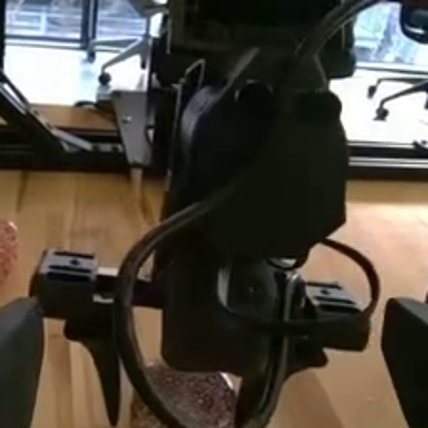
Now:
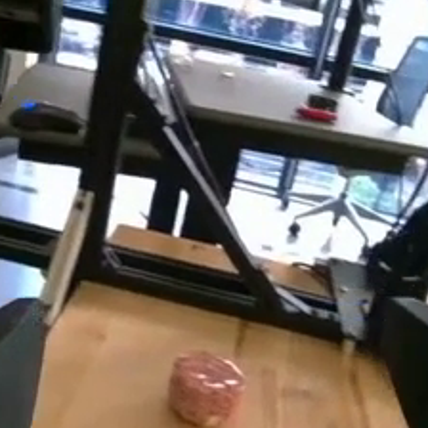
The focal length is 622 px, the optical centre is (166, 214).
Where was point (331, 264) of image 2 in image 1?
[114, 97]
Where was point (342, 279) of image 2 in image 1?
[125, 110]
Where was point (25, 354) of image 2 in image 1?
on the gripper
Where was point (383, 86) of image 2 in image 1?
out of view
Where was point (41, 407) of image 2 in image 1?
out of view
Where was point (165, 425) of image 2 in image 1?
out of view
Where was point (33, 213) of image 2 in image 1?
out of view
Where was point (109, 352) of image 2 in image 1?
out of view
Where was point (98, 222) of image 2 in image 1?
out of view
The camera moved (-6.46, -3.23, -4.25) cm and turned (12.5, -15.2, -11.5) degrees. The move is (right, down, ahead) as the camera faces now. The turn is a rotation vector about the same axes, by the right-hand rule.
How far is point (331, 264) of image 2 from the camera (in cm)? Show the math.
In image 1: (114, 97)
Lens distortion: small
Without the rotation = (114, 97) rotated by (-12.5, 15.2, 11.5) degrees = (290, 242)
Parallax in x = 290 − 331 = -41 px
Pixels from centre = 290 − 166 = 124 px
Depth = (focal length × move right − pixels from centre × move ahead) / parallax = (622 × (-6.46) − 124 × (-4.25)) / (-41) = (-4018.12 − (-527)) / (-41) = -3491.12 / (-41) = 85.1 cm
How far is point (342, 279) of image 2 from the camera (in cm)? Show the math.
In image 1: (125, 110)
Lens distortion: small
Without the rotation = (125, 110) rotated by (-12.5, 15.2, 11.5) degrees = (299, 257)
Parallax in x = 299 − 342 = -43 px
Pixels from centre = 299 − 166 = 133 px
Depth = (focal length × move right − pixels from centre × move ahead) / parallax = (622 × (-6.46) − 133 × (-4.25)) / (-43) = (-4018.12 − (-565.25)) / (-43) = -3452.87 / (-43) = 80.3 cm
